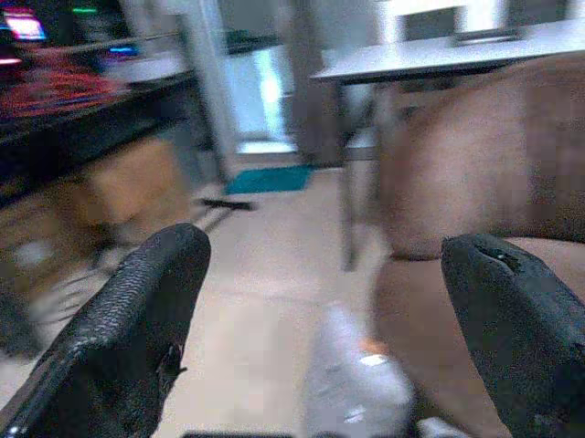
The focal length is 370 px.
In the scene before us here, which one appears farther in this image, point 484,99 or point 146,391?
point 484,99

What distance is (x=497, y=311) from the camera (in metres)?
0.074

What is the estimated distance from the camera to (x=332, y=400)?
1.996ft

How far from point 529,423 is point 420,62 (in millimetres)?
1017

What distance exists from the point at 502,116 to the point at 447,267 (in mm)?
796

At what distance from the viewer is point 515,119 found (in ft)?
2.495

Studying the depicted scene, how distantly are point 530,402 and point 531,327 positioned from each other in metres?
0.014

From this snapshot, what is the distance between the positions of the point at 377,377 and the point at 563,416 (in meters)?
0.551

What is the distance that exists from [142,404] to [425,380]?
578 millimetres

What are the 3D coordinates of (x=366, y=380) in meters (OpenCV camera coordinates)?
(0.107, 0.247, 0.571)

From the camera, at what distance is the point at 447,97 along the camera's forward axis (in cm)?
80.1

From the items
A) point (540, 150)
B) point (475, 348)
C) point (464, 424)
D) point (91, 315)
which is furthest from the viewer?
point (540, 150)

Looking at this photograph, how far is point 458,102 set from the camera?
777 millimetres

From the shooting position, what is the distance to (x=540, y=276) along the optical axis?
0.074m

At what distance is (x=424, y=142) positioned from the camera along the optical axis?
0.744m

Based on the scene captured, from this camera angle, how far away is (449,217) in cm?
74.5

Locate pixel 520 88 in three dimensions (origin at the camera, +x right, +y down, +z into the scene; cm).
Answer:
(46.6, -27.6, 77.0)

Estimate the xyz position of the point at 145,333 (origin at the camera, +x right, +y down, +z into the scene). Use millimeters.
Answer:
(-26, 20, 64)

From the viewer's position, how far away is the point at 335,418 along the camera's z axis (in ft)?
1.967

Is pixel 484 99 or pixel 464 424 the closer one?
pixel 464 424

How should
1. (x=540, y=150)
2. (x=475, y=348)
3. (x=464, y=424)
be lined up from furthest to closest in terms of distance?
(x=540, y=150), (x=464, y=424), (x=475, y=348)

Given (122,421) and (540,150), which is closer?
(122,421)

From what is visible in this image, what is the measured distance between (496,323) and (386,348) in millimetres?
610
